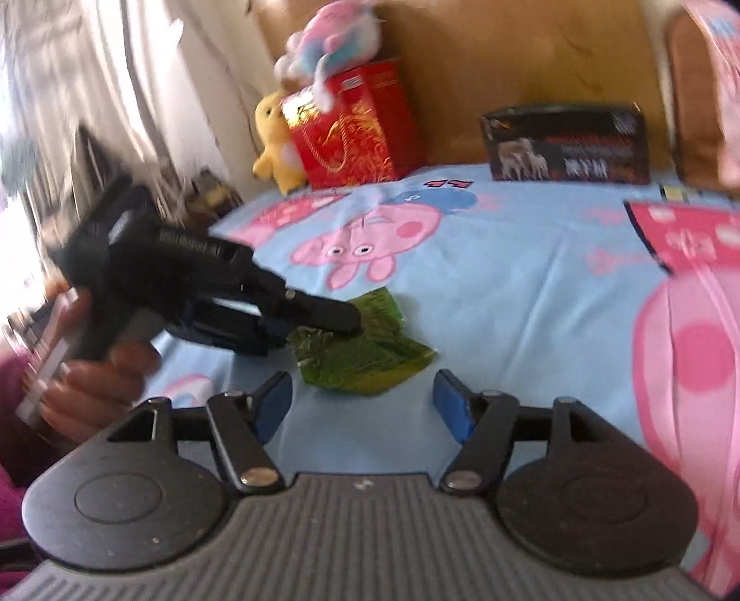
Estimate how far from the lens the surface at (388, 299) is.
22.2cm
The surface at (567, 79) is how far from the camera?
34.4cm
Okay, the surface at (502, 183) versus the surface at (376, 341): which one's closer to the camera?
the surface at (376, 341)
